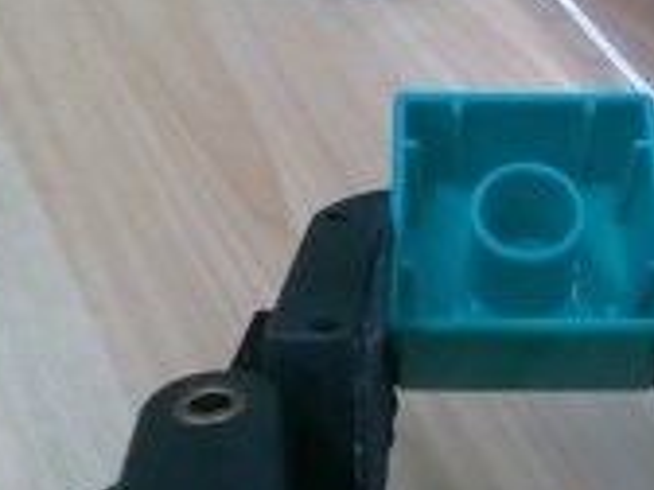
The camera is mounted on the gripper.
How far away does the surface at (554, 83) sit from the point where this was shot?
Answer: roughly 18.7 cm
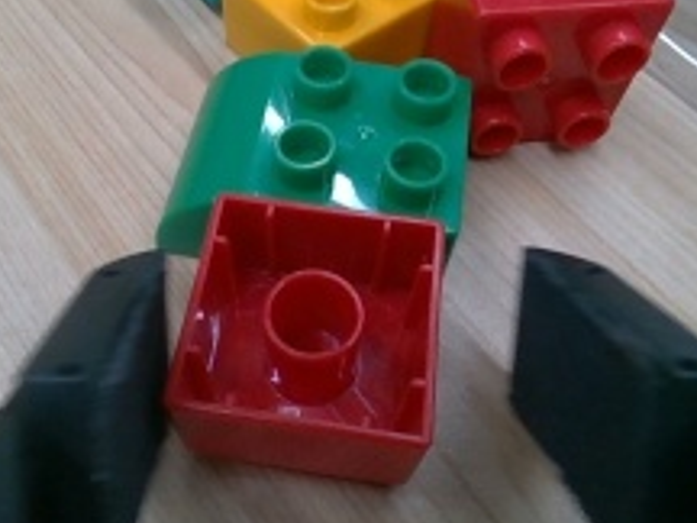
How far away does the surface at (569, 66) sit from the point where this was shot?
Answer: roughly 12.0 cm
